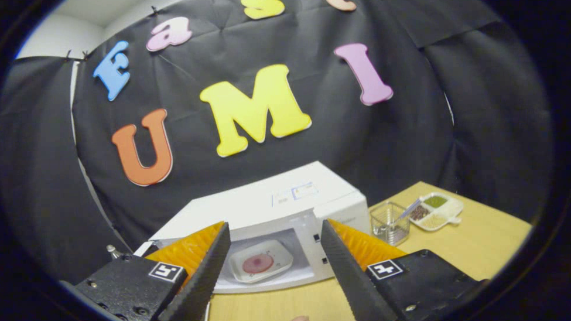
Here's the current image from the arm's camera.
(1) Does point <381, 102> fall at a range of less than 1000 mm from the camera?
Solution: yes
(2) What is the Euclidean distance between the microwave at <266, 207> and point <259, 67>, in mm? Tell me briefly.
Solution: Approximately 567 mm.
